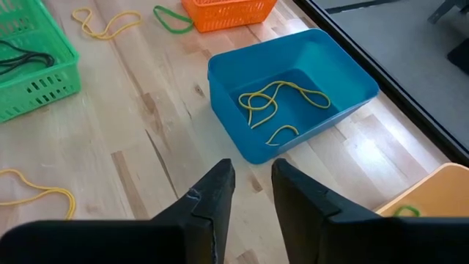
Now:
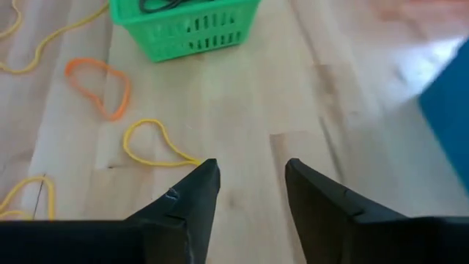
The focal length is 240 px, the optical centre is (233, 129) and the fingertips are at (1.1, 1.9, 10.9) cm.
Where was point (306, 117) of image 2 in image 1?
[137, 134]
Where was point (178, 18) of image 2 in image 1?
[13, 87]
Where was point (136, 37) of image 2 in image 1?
out of view
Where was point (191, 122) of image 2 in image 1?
[45, 161]
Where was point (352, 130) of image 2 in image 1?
[169, 136]
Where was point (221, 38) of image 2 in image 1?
[57, 92]
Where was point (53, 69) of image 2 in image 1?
out of view
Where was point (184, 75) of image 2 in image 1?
[32, 127]
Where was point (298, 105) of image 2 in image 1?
[130, 127]
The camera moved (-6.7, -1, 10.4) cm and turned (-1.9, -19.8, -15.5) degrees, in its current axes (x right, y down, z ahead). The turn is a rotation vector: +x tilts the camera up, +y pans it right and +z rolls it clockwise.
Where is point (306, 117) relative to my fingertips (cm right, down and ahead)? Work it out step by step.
In image 1: (137, 134)
Lens distortion: small
Without the rotation = (137, 134) rotated by (1.9, 19.8, 15.5) degrees = (227, 113)
Shift in x = 227 - 306 = -79 px
Pixels from centre = 227 - 233 = -6 px
Depth = (focal length * move right - pixels from centre * move ahead) / shift = (240 * (-6.7) - (-6) * 10.4) / (-79) = (-1608 - (-62.4)) / (-79) = -1545.6 / (-79) = 19.6 cm
Right of the camera = (x - centre x) * depth / focal length = (306 - 233) * 19.6 / 240 = 6.0 cm
Down from the camera = (y - centre y) * depth / focal length = (117 - 129) * 19.6 / 240 = -1.0 cm
Offset = (right, down, depth) - fingertips = (6.0, -1.0, 19.6) - (1.1, 1.9, 10.9) = (4.9, -2.9, 8.7) cm
Would the fingertips close on that exact spot? no
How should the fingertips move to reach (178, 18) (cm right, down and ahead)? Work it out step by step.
In image 1: (13, 87)
Lens distortion: small
Without the rotation = (13, 87) rotated by (1.9, 19.8, 15.5) degrees = (146, 51)
Shift in y = 51 - 18 = 33 px
Pixels from centre = 51 - 129 = -78 px
Depth = (focal length * move down - pixels from centre * move ahead) / shift = (240 * (-1) - (-78) * 10.4) / 33 = (-240 - (-811.2)) / 33 = 571.2 / 33 = 17.3 cm
Right of the camera = (x - centre x) * depth / focal length = (178 - 233) * 17.3 / 240 = -4.0 cm
Down from the camera = (y - centre y) * depth / focal length = (18 - 129) * 17.3 / 240 = -8.0 cm
Offset = (right, down, depth) - fingertips = (-4.0, -8.0, 17.3) - (1.1, 1.9, 10.9) = (-5.1, -9.9, 6.4) cm
Would the fingertips close on that exact spot? no
